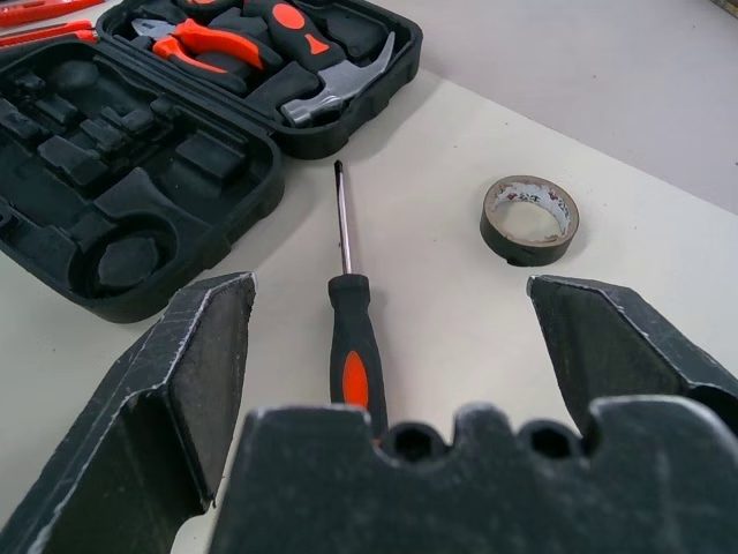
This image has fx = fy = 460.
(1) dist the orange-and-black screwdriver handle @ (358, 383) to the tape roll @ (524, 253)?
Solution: 0.115 m.
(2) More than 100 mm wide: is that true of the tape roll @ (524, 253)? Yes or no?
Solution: No.
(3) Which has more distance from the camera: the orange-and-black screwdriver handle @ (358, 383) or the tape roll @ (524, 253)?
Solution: The tape roll.
